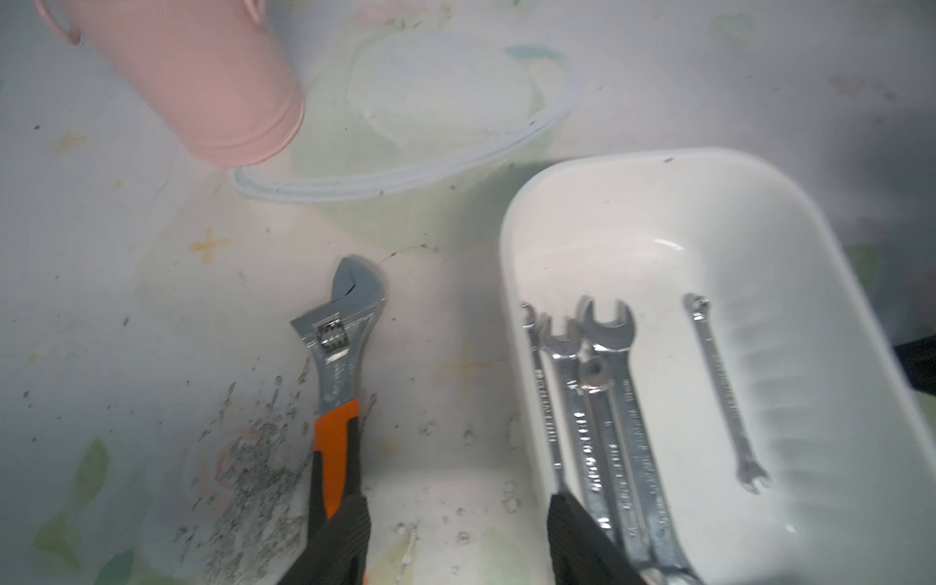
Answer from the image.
Given the pink cup and the small wrench located at (752,474), the closer one to the gripper is the small wrench.
